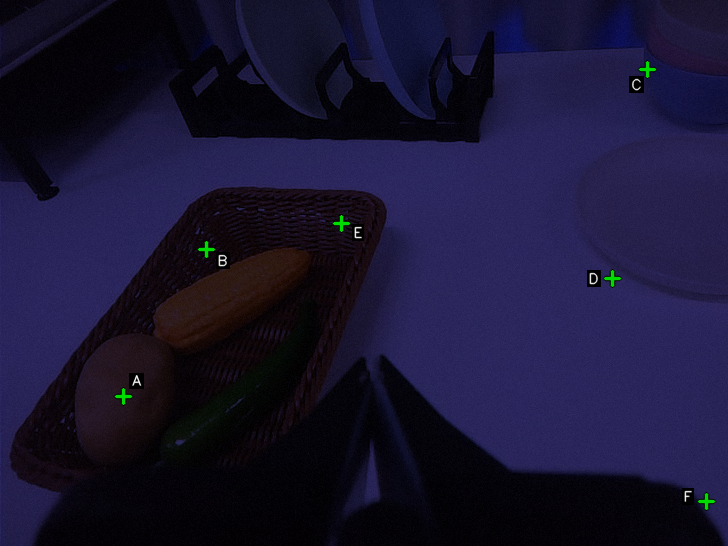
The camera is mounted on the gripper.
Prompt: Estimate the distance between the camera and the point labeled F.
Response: 30.0 cm

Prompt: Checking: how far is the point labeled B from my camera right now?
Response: 48.2 cm

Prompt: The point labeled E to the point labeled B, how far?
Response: 13.1 cm

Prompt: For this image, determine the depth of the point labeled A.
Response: 32.9 cm

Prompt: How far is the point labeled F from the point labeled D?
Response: 18.0 cm

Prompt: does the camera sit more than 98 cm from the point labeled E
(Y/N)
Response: N

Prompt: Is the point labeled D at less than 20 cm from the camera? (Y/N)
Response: N

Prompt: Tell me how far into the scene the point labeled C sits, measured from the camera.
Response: 53.3 cm

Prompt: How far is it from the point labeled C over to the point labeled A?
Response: 56.7 cm

